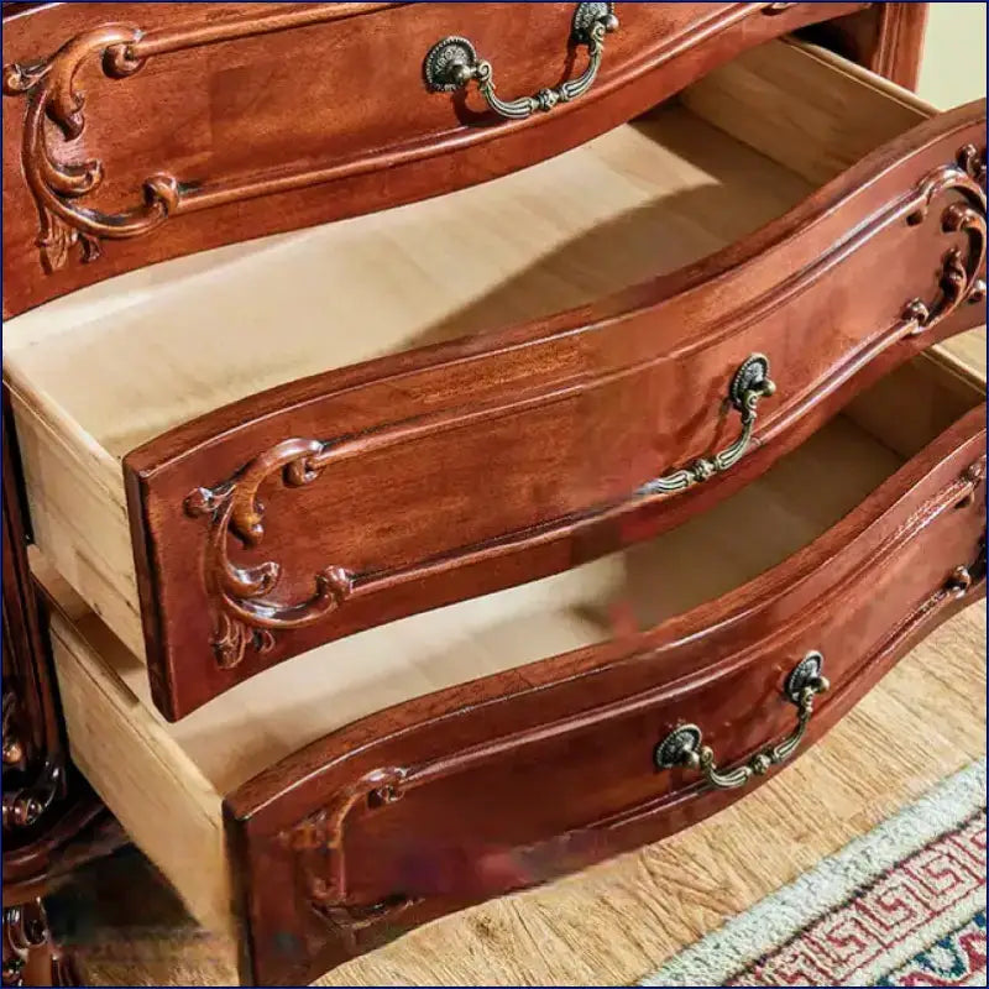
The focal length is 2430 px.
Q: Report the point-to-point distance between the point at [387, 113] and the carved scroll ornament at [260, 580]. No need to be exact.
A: Roughly 30 cm.
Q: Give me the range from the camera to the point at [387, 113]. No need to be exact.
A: Roughly 145 cm.
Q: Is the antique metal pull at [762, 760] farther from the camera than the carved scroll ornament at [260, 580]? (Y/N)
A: Y.
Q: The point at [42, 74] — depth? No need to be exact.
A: Roughly 131 cm.
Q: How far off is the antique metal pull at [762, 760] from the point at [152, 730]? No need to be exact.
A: Roughly 42 cm.
